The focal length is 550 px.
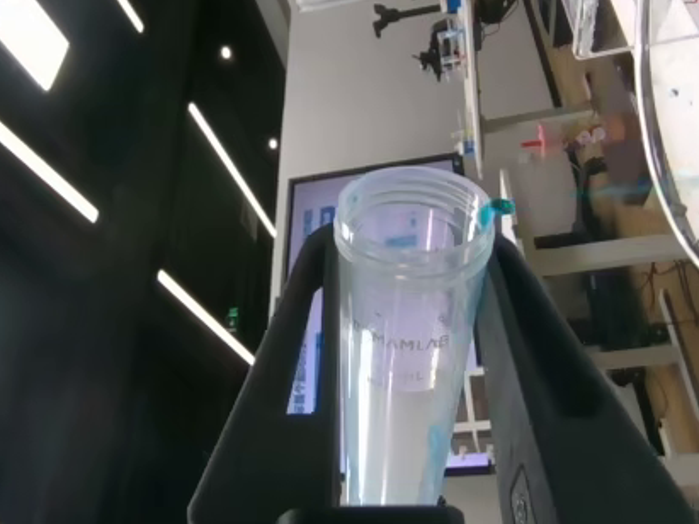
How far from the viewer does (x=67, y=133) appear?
14.079 feet

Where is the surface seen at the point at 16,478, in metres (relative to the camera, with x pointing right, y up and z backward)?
(-2.216, -1.443, -3.638)

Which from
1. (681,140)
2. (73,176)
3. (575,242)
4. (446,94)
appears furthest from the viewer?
(73,176)

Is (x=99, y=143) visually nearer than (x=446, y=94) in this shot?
No

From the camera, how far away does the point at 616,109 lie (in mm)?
1223

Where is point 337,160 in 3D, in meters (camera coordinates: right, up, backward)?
(-0.081, 0.710, -3.873)

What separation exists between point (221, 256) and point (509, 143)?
3.200 meters

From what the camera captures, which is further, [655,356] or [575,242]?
[575,242]

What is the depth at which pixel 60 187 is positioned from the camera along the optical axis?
4105 millimetres

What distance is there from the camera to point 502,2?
2.941 meters

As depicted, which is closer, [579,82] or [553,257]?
[553,257]

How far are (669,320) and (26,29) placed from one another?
4492 mm

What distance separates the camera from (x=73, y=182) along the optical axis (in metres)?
4.281

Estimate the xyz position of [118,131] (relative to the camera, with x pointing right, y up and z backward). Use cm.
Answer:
(-198.2, 111.6, -473.5)

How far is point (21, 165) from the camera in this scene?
12.657 ft

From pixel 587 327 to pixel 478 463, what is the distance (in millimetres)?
937

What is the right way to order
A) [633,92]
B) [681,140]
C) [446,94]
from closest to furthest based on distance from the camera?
[681,140] < [633,92] < [446,94]

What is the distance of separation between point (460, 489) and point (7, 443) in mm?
2948

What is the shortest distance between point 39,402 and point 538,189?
3706mm

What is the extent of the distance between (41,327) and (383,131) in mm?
2805

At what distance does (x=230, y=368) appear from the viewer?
5.702 metres

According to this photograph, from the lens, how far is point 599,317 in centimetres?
278.9

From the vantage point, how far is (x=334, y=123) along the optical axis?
4.045 metres
